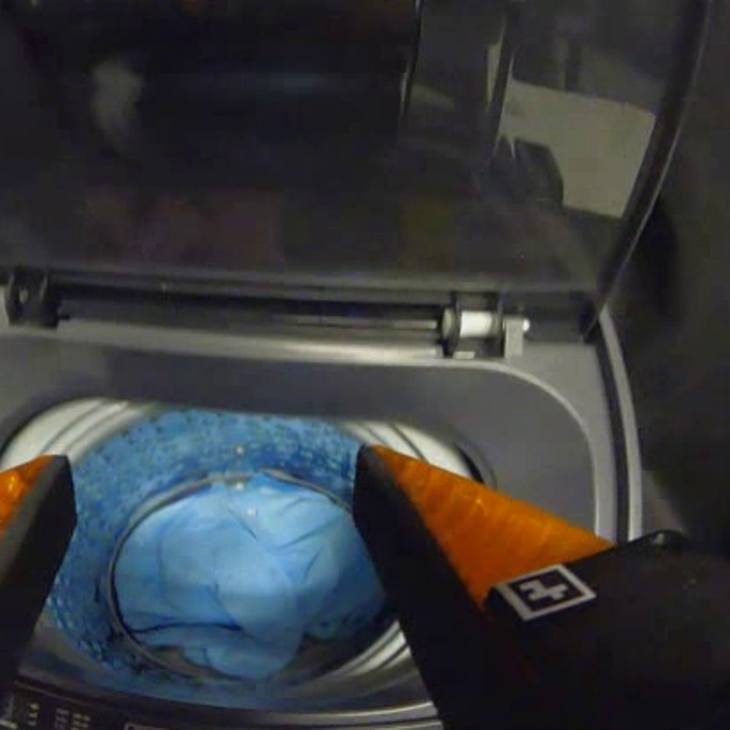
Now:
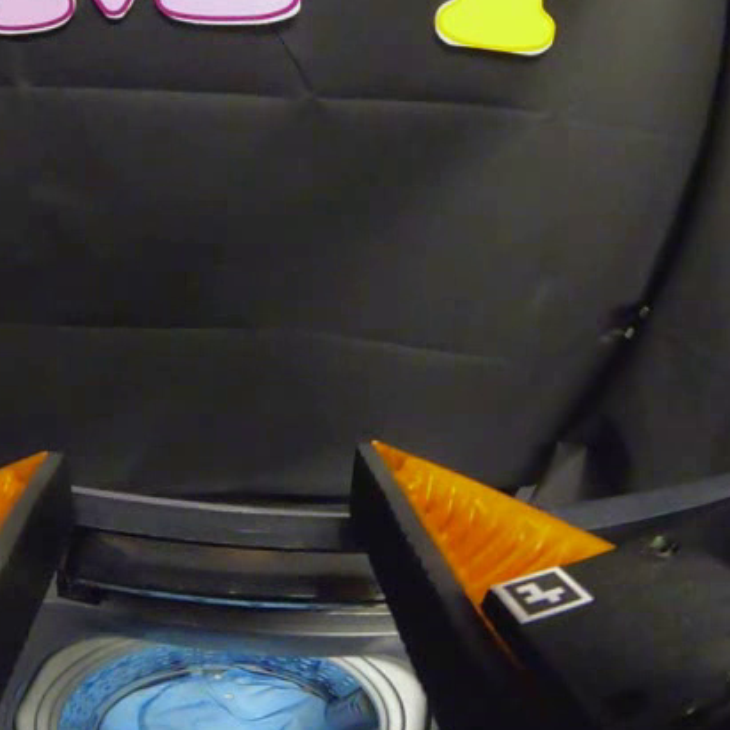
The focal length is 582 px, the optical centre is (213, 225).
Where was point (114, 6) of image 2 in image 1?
out of view
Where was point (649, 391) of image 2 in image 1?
[683, 157]
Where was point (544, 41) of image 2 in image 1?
out of view
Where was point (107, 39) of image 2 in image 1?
out of view
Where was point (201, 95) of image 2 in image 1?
out of view
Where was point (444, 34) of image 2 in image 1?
out of view
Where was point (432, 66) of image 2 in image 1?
out of view
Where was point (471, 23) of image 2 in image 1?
out of view
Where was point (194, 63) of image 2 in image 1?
out of view
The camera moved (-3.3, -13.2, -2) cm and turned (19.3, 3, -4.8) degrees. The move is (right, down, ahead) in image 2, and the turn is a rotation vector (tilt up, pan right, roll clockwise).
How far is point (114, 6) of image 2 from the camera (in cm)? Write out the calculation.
Same point in image 1: out of view, so can't triangulate
Depth by eye ≈ 58.7 cm
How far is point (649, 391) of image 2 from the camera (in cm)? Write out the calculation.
Same point in image 1: (683, 157)
Lens distortion: too large to triangulate
Depth by eye ≈ 67.9 cm
